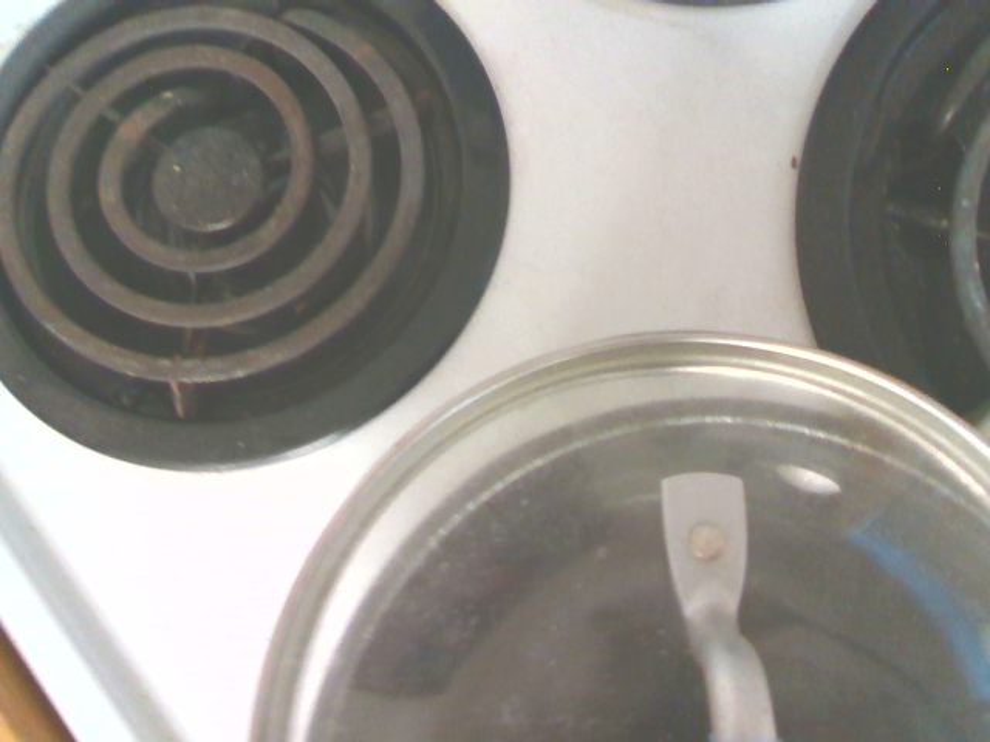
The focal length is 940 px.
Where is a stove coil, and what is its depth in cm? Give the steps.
Pixel: (203, 172)
Edge pixels: (35, 321), (384, 57)
Apparent size = √((384 − 35)² + (321 − 57)²) = 438 px
Real size ≈ 13.5 cm
Distance = focal length × real size / apparent size = 940 × 13.5 / 438 = 29.0 cm
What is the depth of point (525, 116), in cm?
30.1
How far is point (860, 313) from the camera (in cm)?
27.3
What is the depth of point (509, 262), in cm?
29.3
